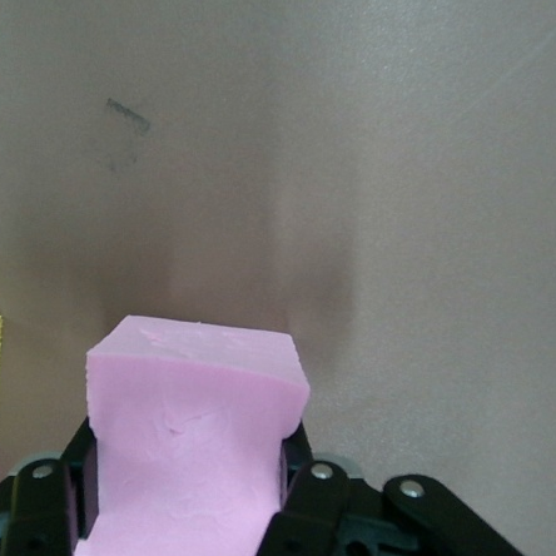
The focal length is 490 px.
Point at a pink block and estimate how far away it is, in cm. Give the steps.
Position in the image: (198, 402)
Endpoints: (96, 436), (279, 448)
Size in the image = sqrt((279 - 96)**2 + (448 - 436)**2) = 183 px
Physical size ~ 5.1 cm
Depth = focal length * physical size / size in the image = 490 * 5.1 / 183 = 13.7 cm
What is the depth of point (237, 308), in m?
0.188
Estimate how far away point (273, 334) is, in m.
0.181
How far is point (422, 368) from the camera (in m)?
0.180
